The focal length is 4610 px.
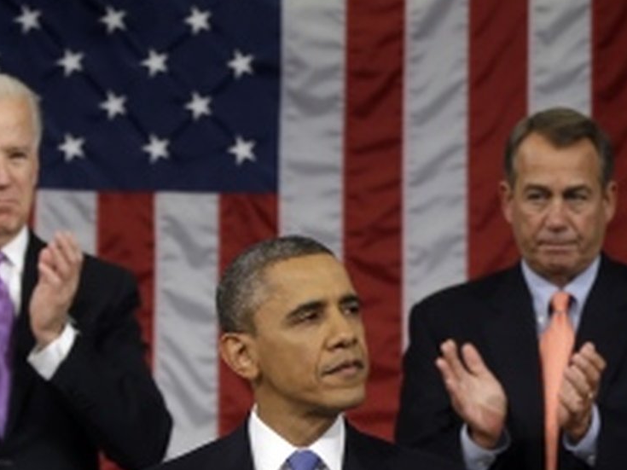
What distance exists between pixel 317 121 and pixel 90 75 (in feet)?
2.37

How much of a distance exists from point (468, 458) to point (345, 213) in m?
4.28

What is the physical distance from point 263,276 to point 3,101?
1.98 meters

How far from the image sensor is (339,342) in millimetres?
8438

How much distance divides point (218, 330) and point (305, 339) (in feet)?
18.1

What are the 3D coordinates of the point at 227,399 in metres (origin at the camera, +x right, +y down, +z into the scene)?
(-0.26, 0.50, 14.08)

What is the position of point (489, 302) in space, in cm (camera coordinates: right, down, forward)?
(40, 15, 1058)

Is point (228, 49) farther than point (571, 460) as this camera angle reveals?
Yes

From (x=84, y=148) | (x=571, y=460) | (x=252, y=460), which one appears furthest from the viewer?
(x=84, y=148)

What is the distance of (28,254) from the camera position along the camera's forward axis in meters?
10.6

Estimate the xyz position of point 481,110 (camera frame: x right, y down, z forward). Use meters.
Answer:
(0.51, -0.38, 14.15)

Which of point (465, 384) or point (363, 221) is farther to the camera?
point (363, 221)

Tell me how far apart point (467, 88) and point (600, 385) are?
3926mm

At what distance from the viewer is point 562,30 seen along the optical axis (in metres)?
14.2

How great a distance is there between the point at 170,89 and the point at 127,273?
326 cm

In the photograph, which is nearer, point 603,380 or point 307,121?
point 603,380

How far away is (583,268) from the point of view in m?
10.6

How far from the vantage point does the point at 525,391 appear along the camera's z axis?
10277 mm

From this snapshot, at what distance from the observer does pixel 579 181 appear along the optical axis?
10.5 meters

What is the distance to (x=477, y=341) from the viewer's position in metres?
10.5

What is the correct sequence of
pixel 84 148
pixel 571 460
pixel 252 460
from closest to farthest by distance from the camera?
pixel 252 460
pixel 571 460
pixel 84 148

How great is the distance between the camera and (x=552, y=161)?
10.5m

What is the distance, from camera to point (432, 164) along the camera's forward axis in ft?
46.4
